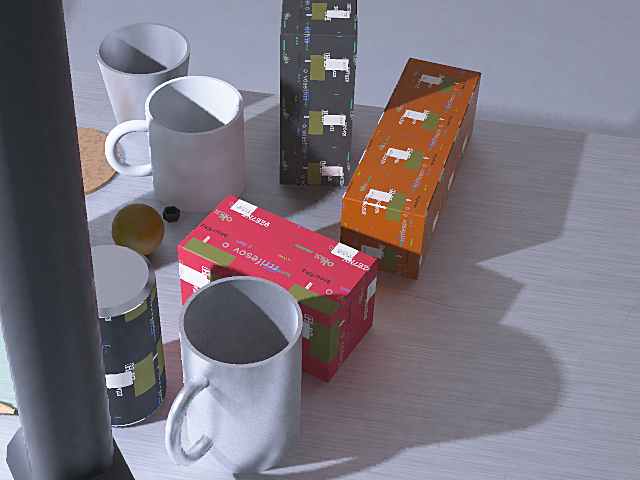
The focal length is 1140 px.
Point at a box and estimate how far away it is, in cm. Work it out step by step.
Pixel: (293, 264)
Edges: (186, 238), (368, 329)
Apparent size = sqrt((368 - 186)**2 + (329 - 238)**2) = 203 px
Physical size ~ 15.5 cm
Distance from the camera = focal length * physical size / apparent size = 1140 * 15.5 / 203 = 87.0 cm
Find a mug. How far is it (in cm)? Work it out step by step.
Pixel: (189, 157)
Edges: (105, 144), (243, 144)
Apparent size = 243 - 105 = 138 px
Physical size ~ 11.4 cm
Distance from the camera = focal length * physical size / apparent size = 1140 * 11.4 / 138 = 94.2 cm
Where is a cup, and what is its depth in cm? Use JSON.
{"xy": [140, 57], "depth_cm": 104.3}
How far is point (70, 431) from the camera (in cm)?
55.3
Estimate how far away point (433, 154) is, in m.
0.928
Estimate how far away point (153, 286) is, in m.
0.747
